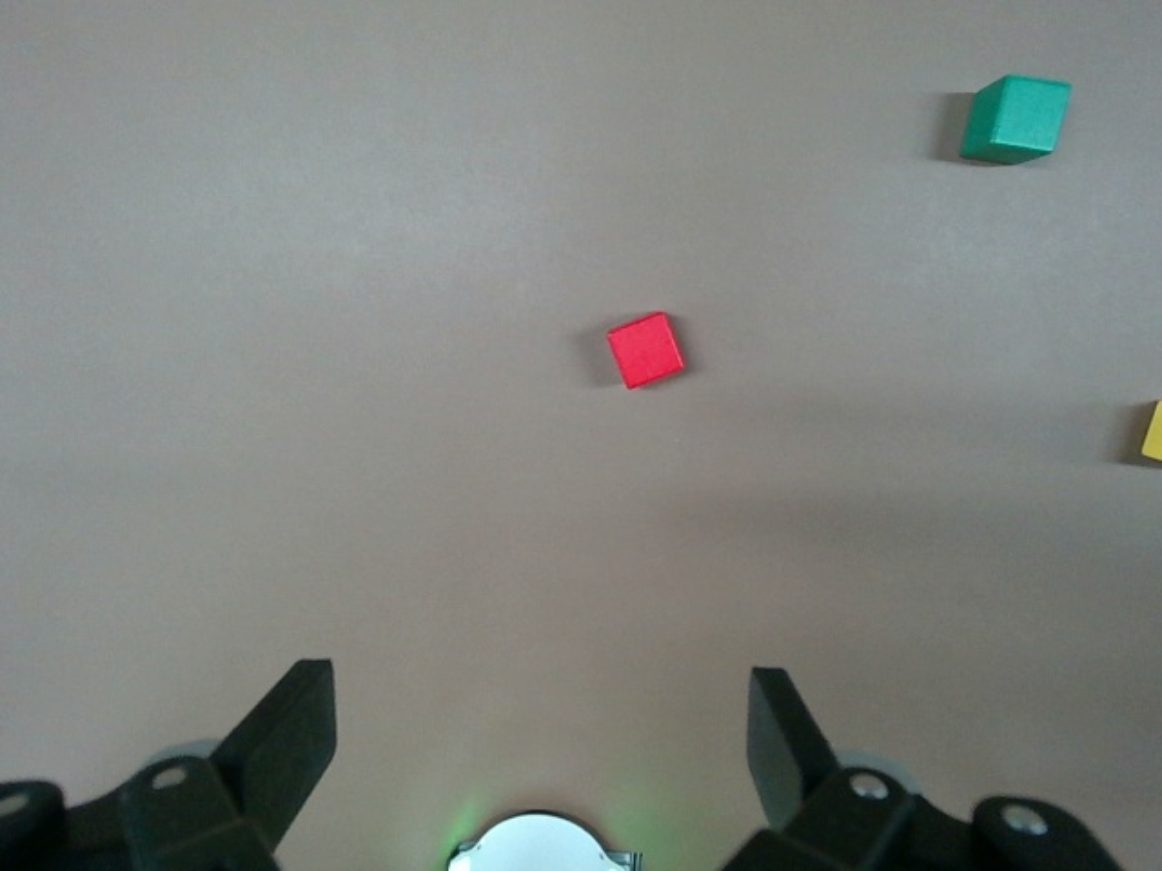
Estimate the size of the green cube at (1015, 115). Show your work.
Actual size: about 6.4 cm
Endpoints: (1008, 165), (1022, 77)
Size in the image = sqrt((1022 - 1008)^2 + (165 - 77)^2) = 89 px
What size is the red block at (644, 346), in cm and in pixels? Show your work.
Actual size: about 5.0 cm
Endpoints: (635, 321), (656, 379)
Size in the image = sqrt((656 - 635)^2 + (379 - 321)^2) = 62 px
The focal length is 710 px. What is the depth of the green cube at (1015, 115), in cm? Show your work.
Distance = focal length * actual size / size in the image = 710 * 6.4 / 89 = 51.1 cm
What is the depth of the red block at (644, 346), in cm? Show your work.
Distance = focal length * actual size / size in the image = 710 * 5.0 / 62 = 57.3 cm
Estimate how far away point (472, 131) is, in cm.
58.8
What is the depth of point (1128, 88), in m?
0.56
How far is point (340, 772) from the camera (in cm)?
72.0
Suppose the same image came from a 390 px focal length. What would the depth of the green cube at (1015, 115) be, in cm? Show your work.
Distance = focal length * actual size / size in the image = 390 * 6.4 / 89 = 28.0 cm
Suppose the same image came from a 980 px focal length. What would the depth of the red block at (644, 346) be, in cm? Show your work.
Distance = focal length * actual size / size in the image = 980 * 5.0 / 62 = 79.0 cm
